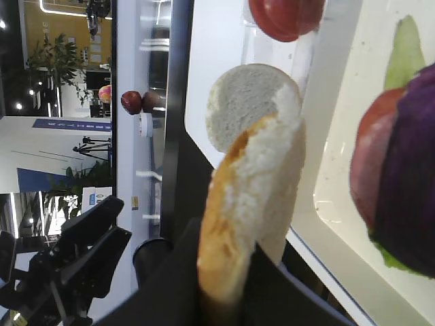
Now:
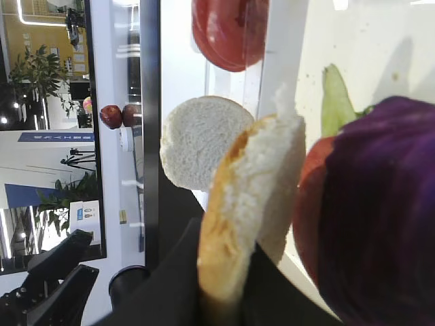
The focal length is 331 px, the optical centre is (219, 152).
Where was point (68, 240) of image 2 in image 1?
[99, 206]
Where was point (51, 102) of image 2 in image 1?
[65, 91]
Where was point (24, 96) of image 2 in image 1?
[40, 83]
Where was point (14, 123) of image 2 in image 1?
[28, 110]
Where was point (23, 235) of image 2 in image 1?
[31, 220]
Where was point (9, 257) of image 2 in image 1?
[16, 238]
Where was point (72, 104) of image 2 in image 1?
[87, 93]
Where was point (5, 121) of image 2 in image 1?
[20, 107]
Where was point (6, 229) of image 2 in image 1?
[15, 213]
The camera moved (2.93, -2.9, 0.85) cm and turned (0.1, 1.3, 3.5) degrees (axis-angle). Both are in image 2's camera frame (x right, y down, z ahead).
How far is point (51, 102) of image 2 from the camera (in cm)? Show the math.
In image 1: (65, 91)
Lens distortion: small
Corrected for the turn = (65, 91) rotated by (-0.1, -1.3, -3.5) degrees = (52, 101)
Shift in x = 52 - 51 = 1 px, too small to triangulate
Depth ~ 450.3 cm
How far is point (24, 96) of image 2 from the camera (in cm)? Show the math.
In image 1: (40, 83)
Lens distortion: small
Corrected for the turn = (40, 83) rotated by (-0.1, -1.3, -3.5) degrees = (26, 94)
Shift in x = 26 - 24 = 2 px, too small to triangulate
Depth ~ 449.8 cm
